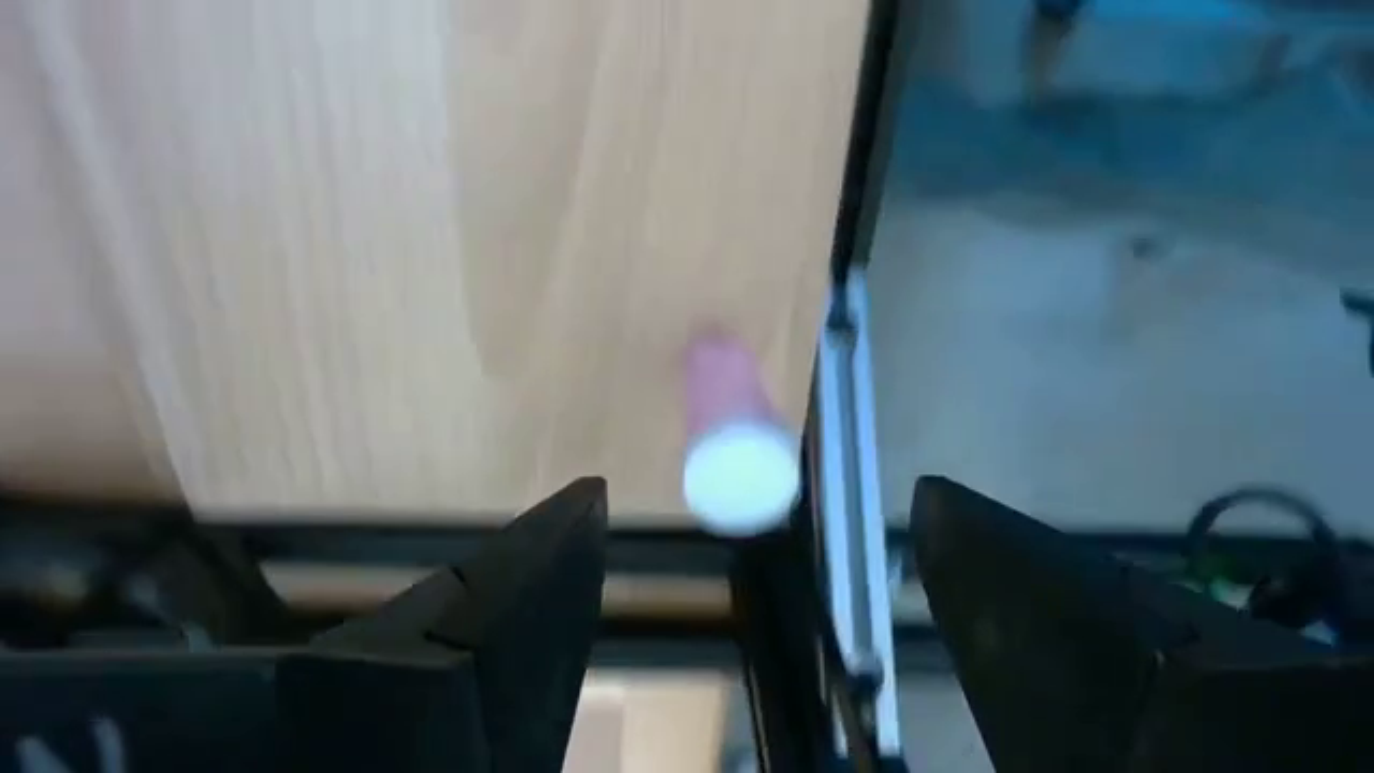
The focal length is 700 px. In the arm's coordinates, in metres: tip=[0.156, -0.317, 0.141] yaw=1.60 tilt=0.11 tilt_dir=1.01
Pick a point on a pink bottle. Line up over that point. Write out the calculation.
Pink bottle: at (733, 436)
Going straight down, the gripper lands at: (696, 317)
Gap right in the picture ≈ 0.003 m
Gap up in the picture ≈ -0.008 m
Picture right, in the arm's axes = (cos(yaw), sin(yaw)) = (cos(1.60), sin(1.60)) = (-0.029, 1.000)
Picture up, in the arm's axes = (-sin(yaw), cos(yaw)) = (-1.000, -0.029)
Move = gap right × picture right + gap up × picture up = 0.003 × (-0.029, 1.000) + (-0.008) × (-1.000, -0.029) = (0.008, 0.003) m
Goal = tip + move = (0.156, -0.317) + (0.008, 0.003) = (0.164, -0.314) m
Distance to move = √(0.008² + 0.003²) = 0.009 m
Lined up already (within 0.02 m)? 0.009 < 0.02, so yes
